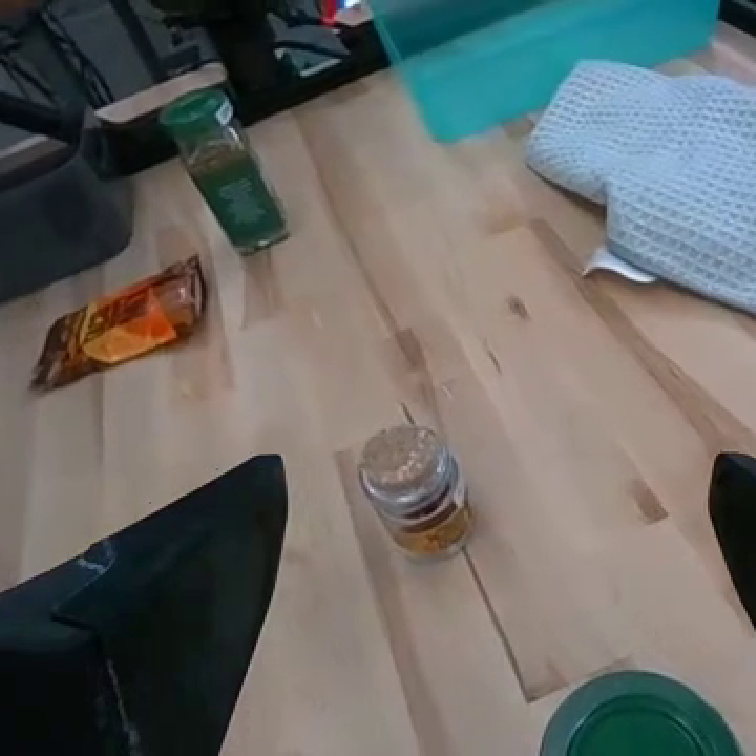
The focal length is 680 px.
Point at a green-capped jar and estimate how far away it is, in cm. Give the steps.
Position in the image: (633, 721)
Edge pixels: (553, 712), (719, 712)
Size in pixels = 719 - 553 = 166 px
Actual size: about 3.7 cm
Depth = focal length * actual size / size in pixels = 680 * 3.7 / 166 = 15.2 cm
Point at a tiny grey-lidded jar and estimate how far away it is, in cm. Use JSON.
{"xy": [414, 494], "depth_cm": 27.3}
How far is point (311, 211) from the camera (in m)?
0.521
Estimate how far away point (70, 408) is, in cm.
43.9
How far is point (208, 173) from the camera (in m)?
0.452
